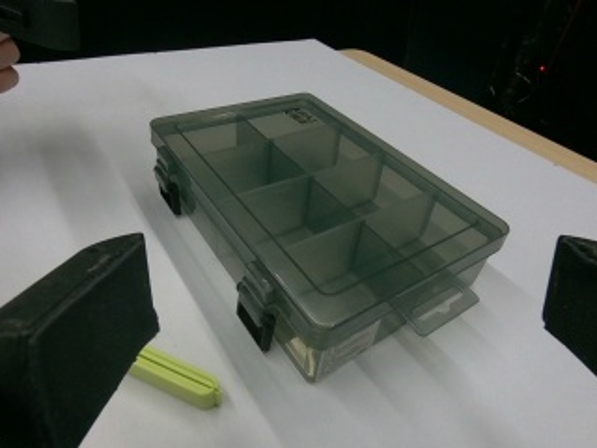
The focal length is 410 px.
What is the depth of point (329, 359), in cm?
17.9
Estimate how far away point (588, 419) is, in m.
0.189
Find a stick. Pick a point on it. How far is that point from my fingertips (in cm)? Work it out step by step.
Where the fingertips would meet: pixel (344, 247), depth ~ 11.2 cm
Stick: pixel (178, 374), depth ~ 17.2 cm
Ahead = object depth - fingertip depth = 17.2 - 11.2 = 6.0 cm
Right of the fingertips ~ -6.6 cm
Down from the fingertips ~ 5.8 cm
Distance = sqrt(ahead**2 + right**2 + down**2) = sqrt(6.0**2 + (-6.6)**2 + 5.8**2) = 10.6 cm
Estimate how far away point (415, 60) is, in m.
1.477
